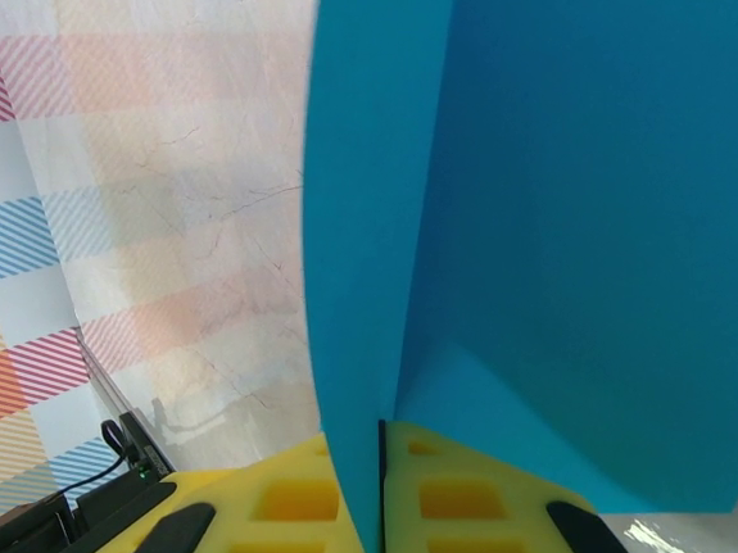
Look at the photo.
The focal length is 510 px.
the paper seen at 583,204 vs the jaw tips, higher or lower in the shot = higher
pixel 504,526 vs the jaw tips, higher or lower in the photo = lower
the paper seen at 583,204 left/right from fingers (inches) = right: 1.3
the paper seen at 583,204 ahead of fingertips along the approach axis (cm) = 0.8
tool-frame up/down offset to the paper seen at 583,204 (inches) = up: 1.8
